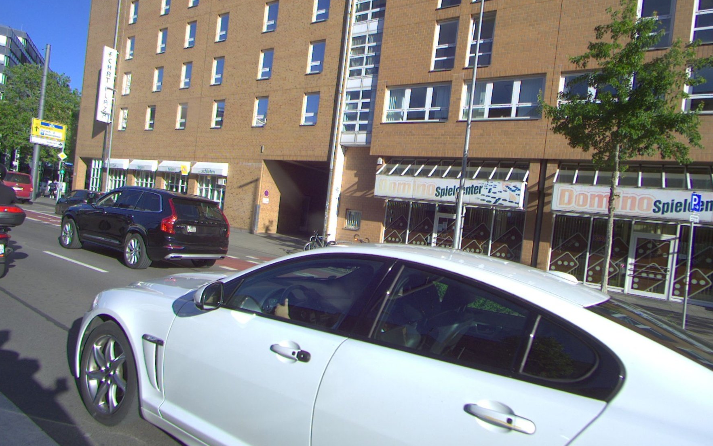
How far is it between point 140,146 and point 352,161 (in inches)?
752

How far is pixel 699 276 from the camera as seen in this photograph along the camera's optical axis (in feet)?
44.0

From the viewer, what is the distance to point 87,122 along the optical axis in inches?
1409

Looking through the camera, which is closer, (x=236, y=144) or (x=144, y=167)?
(x=236, y=144)

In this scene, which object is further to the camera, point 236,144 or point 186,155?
point 186,155

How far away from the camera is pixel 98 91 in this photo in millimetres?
35070

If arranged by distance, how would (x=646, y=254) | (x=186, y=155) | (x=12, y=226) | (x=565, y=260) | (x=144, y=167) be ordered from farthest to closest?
(x=144, y=167)
(x=186, y=155)
(x=565, y=260)
(x=646, y=254)
(x=12, y=226)

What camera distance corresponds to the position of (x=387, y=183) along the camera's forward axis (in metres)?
18.6

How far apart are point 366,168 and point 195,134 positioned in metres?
13.6

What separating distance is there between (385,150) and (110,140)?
22708 mm

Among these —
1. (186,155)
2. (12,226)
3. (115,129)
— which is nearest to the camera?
(12,226)

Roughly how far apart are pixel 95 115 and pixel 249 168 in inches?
794

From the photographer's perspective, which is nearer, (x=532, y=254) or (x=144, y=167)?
(x=532, y=254)

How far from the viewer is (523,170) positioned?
18520 millimetres

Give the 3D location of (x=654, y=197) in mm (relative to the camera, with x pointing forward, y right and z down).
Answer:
(13084, 9937, -831)

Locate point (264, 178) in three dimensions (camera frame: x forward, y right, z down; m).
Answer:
(24.06, -5.48, -2.53)

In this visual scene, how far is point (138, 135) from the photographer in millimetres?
31072

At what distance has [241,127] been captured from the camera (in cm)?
2496

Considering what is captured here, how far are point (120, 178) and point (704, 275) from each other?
43.5 meters

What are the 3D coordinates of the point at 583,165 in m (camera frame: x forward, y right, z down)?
(15.67, 9.01, -2.19)

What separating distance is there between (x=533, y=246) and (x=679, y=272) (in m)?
4.82

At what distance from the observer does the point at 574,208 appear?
14350 mm

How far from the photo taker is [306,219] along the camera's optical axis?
29.2m
